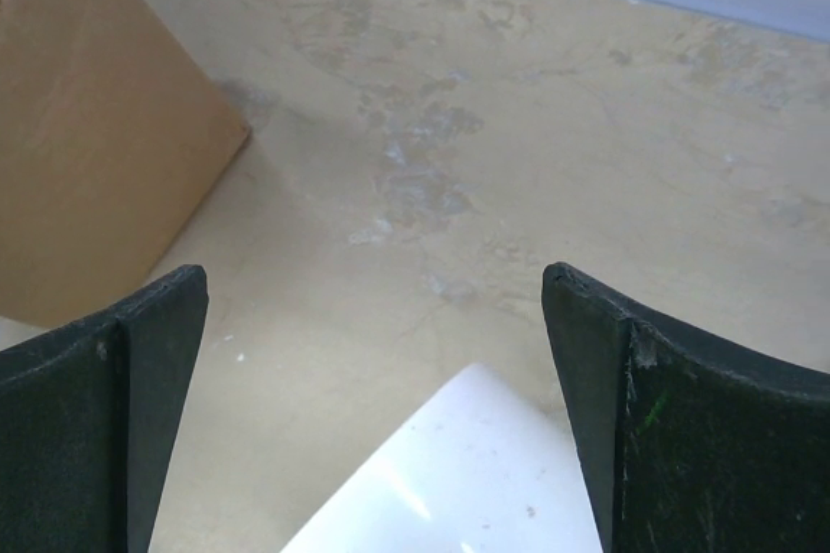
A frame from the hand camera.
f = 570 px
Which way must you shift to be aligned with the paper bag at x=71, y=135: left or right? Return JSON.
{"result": "left"}
